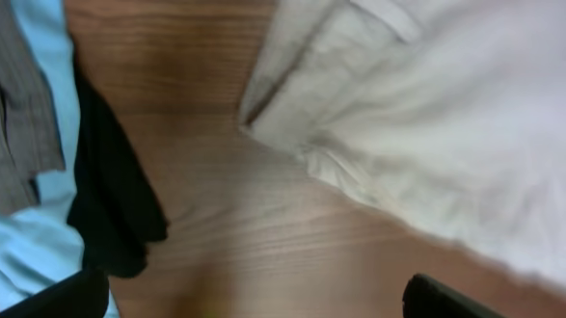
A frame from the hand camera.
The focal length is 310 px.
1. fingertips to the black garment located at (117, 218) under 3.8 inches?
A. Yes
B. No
B
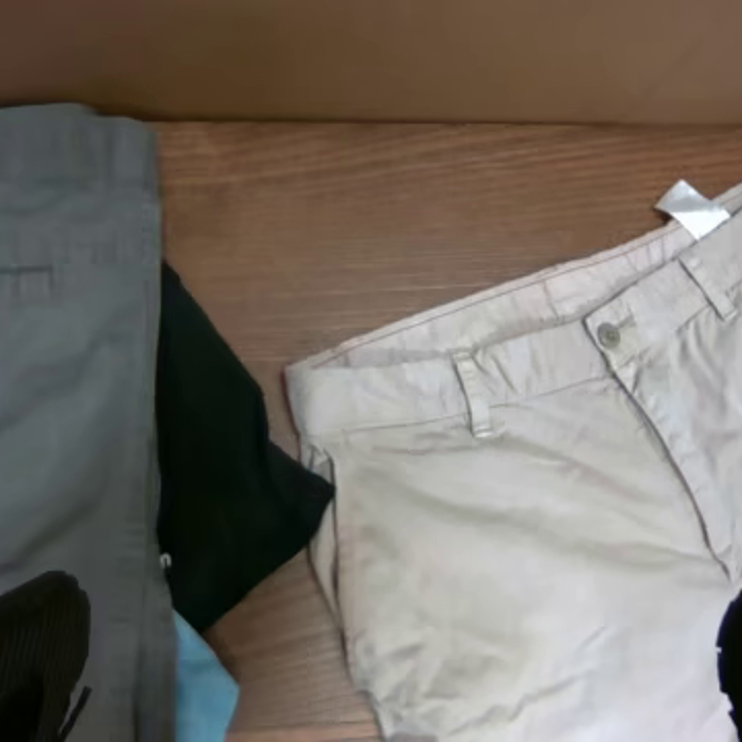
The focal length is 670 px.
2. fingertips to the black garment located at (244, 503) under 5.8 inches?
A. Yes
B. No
B
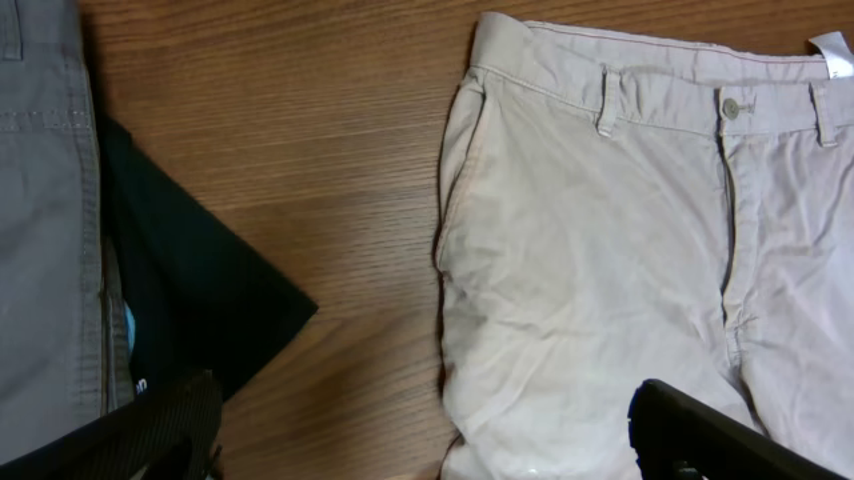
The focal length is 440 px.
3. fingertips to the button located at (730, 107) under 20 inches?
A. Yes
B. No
A
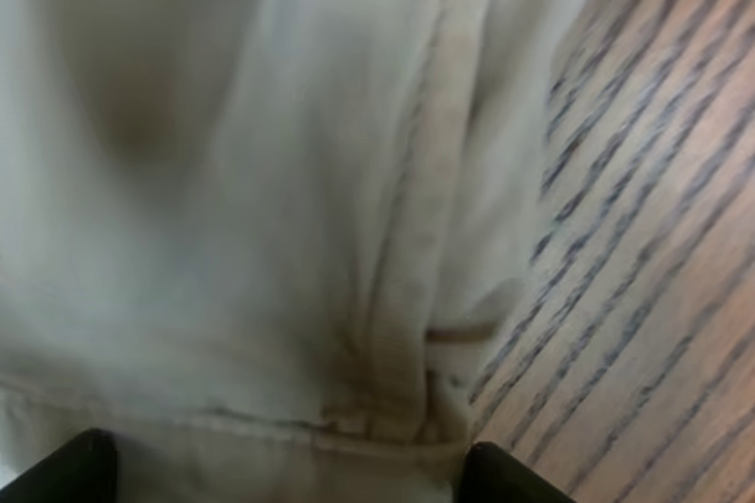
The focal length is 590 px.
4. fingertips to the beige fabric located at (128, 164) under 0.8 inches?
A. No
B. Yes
A
